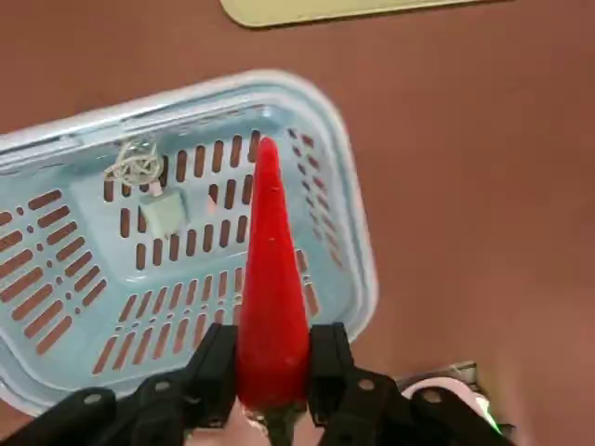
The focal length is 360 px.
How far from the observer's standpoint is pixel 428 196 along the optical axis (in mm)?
465

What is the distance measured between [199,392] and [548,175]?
0.529m

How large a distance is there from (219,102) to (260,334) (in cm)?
16.8

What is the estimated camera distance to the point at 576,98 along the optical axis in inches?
17.38

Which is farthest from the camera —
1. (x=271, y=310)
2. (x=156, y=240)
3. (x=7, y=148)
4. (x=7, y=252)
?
(x=156, y=240)

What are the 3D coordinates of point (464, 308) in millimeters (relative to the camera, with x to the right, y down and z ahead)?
(245, 122, 535)

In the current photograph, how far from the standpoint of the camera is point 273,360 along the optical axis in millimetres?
115

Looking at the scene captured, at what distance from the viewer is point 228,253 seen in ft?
1.523

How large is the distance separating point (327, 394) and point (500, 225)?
18.56 inches

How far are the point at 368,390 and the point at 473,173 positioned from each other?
16.99 inches

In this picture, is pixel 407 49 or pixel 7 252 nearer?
pixel 7 252

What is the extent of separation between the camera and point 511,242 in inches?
19.82

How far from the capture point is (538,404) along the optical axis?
627mm

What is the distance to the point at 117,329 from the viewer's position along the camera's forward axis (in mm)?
387

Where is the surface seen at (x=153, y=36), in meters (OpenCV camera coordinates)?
(-0.152, -0.197, 0.370)

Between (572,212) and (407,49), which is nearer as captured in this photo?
(407,49)

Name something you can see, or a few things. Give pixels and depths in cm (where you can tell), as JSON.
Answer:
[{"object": "slim red-orange toy carrot", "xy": [271, 251]}, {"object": "small white charger", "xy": [165, 212], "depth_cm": 40.5}]

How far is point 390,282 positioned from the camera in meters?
0.505
